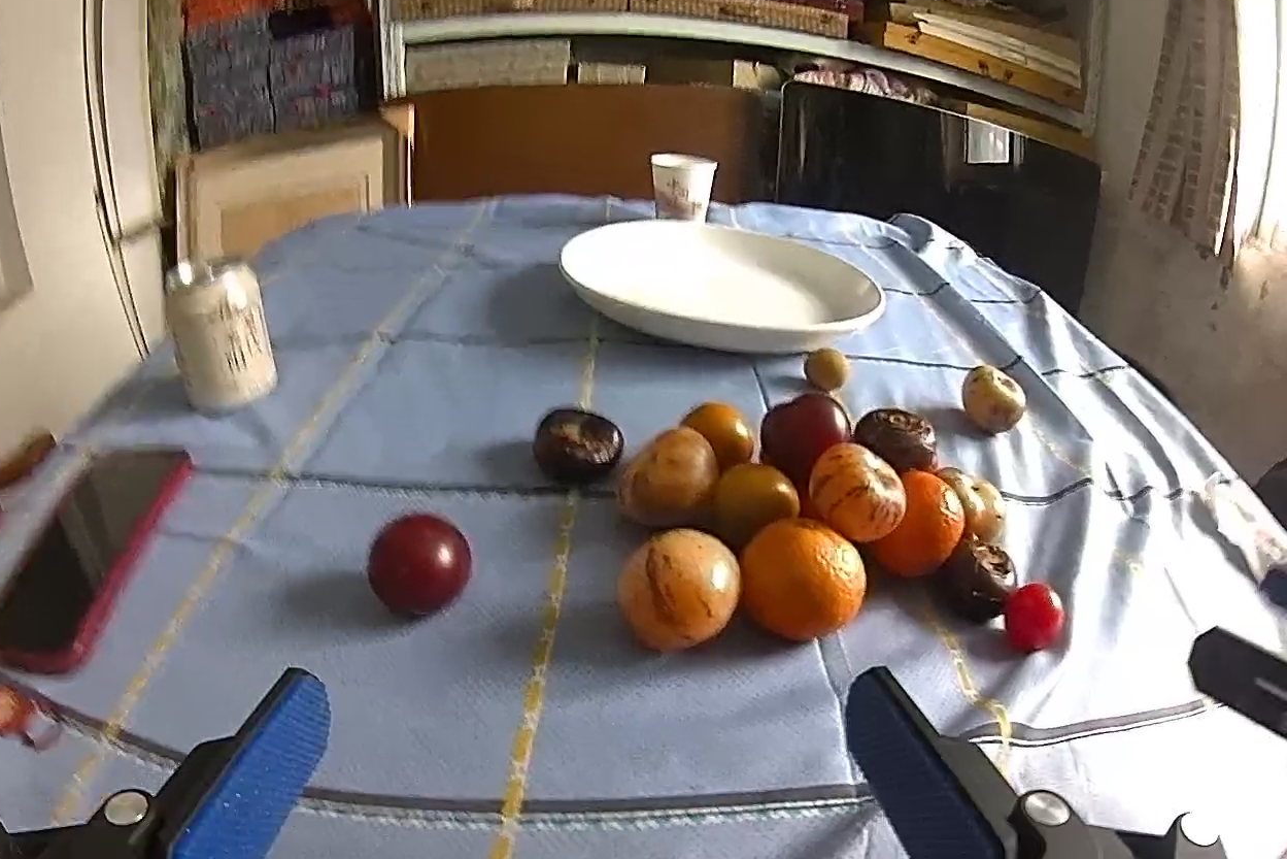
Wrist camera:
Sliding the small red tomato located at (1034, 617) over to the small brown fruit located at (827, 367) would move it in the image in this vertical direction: up.
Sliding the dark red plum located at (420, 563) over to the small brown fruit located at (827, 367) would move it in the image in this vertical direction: up.
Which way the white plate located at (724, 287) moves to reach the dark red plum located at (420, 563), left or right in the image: left.
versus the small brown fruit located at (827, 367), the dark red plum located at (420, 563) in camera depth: closer
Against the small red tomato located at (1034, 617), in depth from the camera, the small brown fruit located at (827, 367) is farther.
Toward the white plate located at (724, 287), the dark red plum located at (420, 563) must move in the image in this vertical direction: up.
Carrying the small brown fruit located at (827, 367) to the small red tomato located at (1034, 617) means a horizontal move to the right in the frame.
